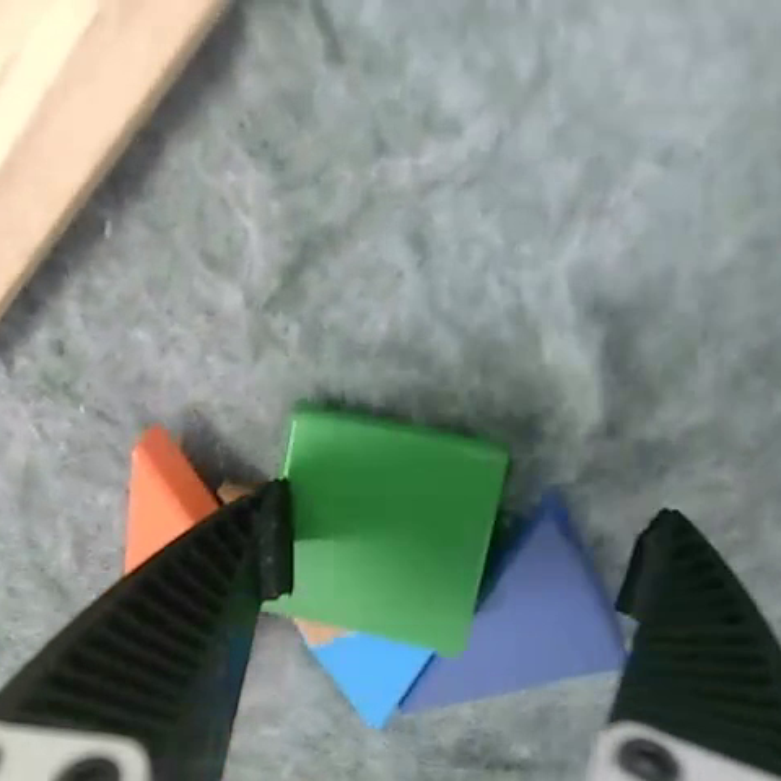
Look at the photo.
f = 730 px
**I need the width of the green square. Tell me briefly.**
Edge to edge, the green square spans 3.3 centimeters.

**How far does the camera sit from the purple triangle? Tell me briefly.**
The camera sees the purple triangle at a depth of 13.3 centimeters.

